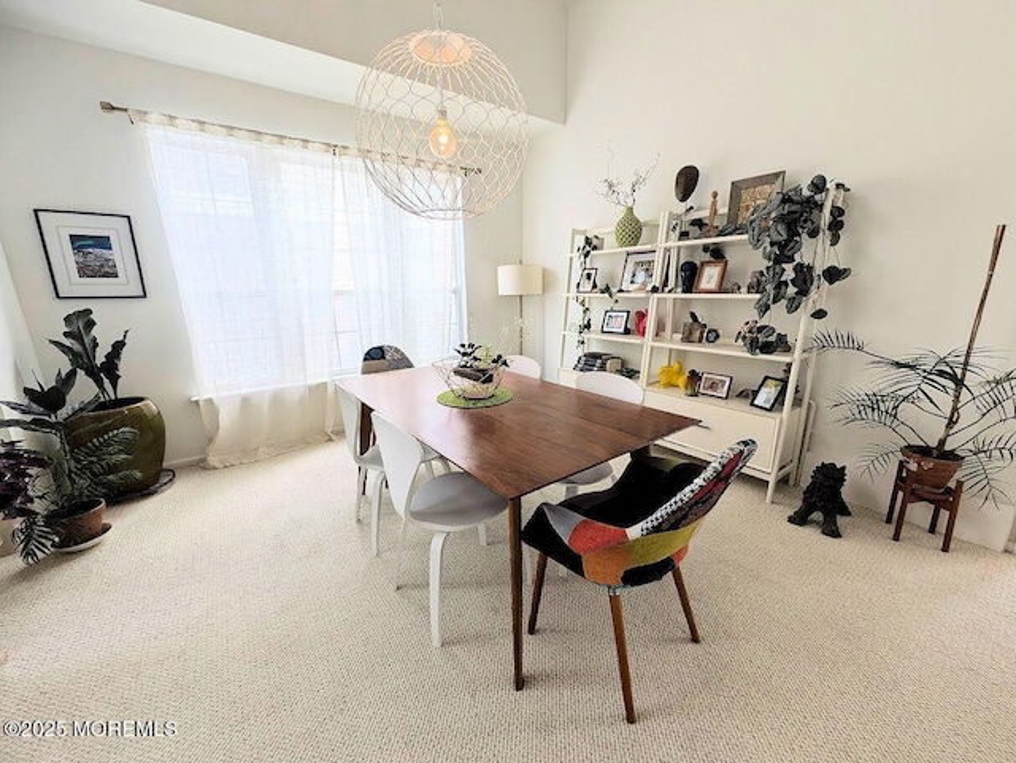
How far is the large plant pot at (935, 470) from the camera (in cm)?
189.7
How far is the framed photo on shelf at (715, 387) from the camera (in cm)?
266.8
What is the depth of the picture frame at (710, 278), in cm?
265.8
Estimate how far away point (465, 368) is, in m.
1.98
